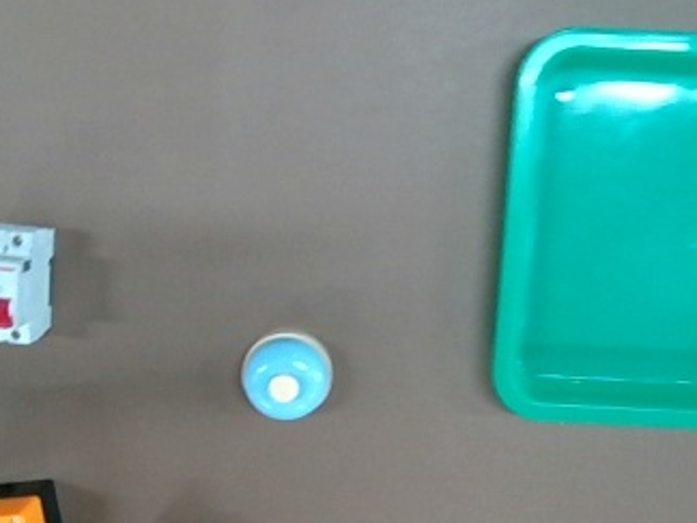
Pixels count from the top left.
To grasp the blue button, the gripper must open about 6.3 cm.
